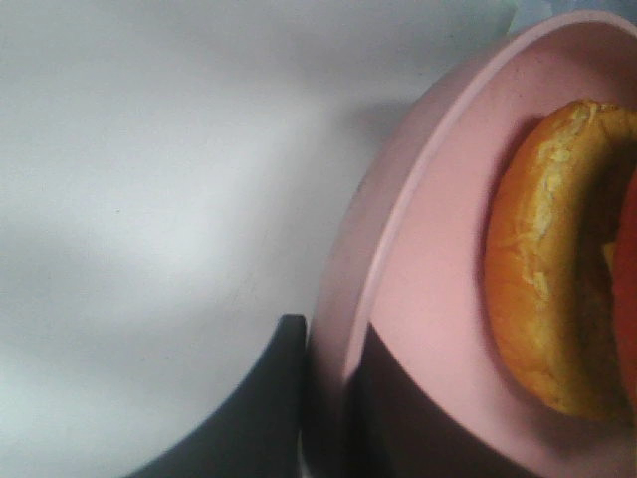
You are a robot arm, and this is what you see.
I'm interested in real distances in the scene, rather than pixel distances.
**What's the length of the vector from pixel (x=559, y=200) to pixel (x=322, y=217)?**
approx. 94 millimeters

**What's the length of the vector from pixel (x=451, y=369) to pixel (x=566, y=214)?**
approx. 57 millimeters

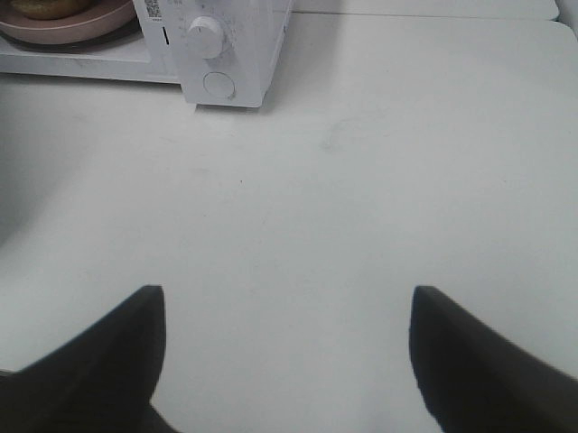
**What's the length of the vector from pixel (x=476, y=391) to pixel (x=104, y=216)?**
approx. 427 millimeters

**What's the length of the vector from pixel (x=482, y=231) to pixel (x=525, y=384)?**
approx. 372 millimeters

